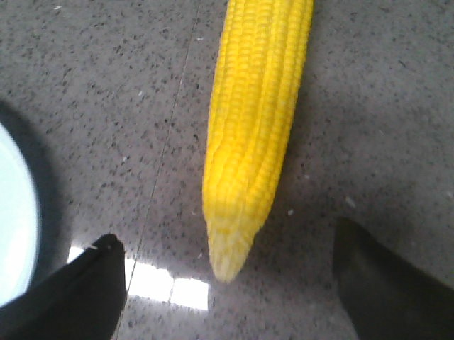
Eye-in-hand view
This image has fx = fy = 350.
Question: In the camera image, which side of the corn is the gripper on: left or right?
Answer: Left.

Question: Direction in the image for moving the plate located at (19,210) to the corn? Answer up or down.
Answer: Up.

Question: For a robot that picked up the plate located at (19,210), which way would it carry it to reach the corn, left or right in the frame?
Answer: Right.

